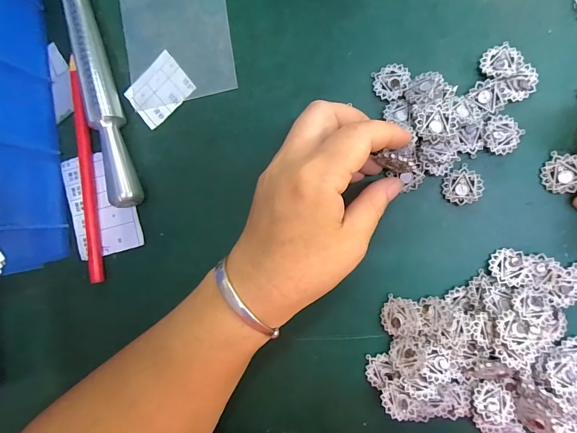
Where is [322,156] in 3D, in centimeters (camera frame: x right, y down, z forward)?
(1.7, -3.0, 16.5)

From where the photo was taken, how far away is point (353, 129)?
0.170 meters

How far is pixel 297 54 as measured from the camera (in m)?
0.232

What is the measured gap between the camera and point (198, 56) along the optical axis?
9.53 inches

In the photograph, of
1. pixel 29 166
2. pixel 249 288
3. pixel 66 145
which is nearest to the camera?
pixel 249 288

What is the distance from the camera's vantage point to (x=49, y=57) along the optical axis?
26.7cm

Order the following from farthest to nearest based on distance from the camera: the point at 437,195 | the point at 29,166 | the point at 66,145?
the point at 66,145
the point at 29,166
the point at 437,195

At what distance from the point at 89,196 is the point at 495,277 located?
11.28 inches

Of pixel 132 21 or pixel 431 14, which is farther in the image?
pixel 132 21

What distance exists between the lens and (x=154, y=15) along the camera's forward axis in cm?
24.7

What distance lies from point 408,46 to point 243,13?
116 mm

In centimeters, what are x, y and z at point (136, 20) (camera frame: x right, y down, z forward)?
(-11.0, -14.2, 25.2)

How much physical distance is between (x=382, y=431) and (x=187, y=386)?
0.439 feet

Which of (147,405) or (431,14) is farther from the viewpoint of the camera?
(431,14)

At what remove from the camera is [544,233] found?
0.664ft

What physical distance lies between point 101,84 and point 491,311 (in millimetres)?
297

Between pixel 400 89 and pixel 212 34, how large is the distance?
136mm

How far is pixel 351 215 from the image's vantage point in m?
0.186

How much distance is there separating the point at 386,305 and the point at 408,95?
0.447 ft

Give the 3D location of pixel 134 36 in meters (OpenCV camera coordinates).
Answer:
(-0.112, -0.132, 0.255)

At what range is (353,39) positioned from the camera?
22.4 cm

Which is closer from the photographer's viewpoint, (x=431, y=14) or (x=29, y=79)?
(x=431, y=14)

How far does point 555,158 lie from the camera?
19.8 centimetres
